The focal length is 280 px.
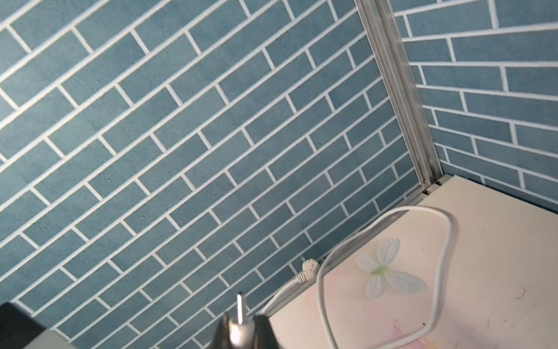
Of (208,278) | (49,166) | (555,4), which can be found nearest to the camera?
(555,4)

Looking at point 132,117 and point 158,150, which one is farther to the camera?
point 158,150

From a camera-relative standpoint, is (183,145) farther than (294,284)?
No

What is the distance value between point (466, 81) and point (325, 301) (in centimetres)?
38.1

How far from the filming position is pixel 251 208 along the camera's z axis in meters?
0.520

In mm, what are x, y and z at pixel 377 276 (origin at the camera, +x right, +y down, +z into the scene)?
(157, 156, 504)

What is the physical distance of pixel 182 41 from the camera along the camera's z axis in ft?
1.244

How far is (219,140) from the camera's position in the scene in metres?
0.452

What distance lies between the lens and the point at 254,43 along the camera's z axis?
420mm

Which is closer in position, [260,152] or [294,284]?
[260,152]

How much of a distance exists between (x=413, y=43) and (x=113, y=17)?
443 millimetres

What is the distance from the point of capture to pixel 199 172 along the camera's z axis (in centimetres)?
45.8

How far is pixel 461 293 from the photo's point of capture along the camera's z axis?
433mm

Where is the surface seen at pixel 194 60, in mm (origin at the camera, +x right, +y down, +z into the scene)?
(-126, -155, 394)

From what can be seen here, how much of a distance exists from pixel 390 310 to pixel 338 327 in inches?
3.16

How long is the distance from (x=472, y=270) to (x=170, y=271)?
473 mm

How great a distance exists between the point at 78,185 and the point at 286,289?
1.351ft

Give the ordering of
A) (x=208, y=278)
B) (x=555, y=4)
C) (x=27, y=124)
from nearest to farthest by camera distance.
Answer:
(x=555, y=4)
(x=27, y=124)
(x=208, y=278)

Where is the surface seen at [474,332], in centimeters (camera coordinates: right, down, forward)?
(23.5, 18.1, 39.6)

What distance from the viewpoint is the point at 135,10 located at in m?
0.345

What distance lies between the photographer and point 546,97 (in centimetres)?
37.0

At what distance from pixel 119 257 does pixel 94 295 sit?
8.0 cm

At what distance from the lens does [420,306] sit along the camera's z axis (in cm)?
44.2
